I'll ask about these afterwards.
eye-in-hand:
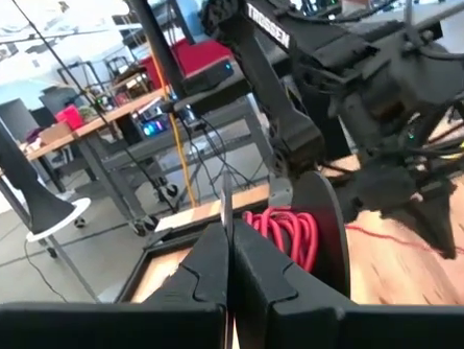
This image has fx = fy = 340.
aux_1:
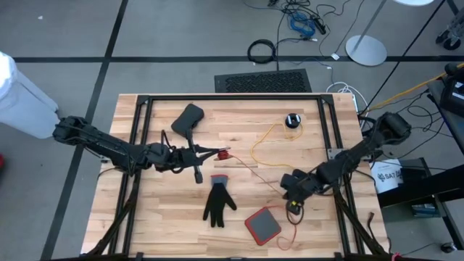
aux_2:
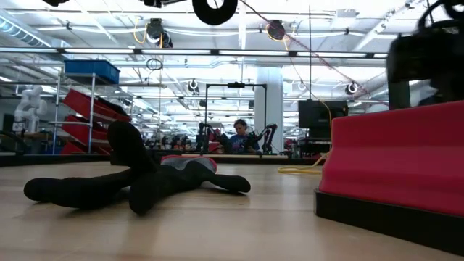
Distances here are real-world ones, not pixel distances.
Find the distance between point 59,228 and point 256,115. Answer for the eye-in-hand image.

1.35 metres

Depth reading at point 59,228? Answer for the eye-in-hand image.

1.67 metres

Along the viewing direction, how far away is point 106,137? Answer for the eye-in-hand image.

2.72 metres

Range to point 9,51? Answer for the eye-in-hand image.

4.51 metres

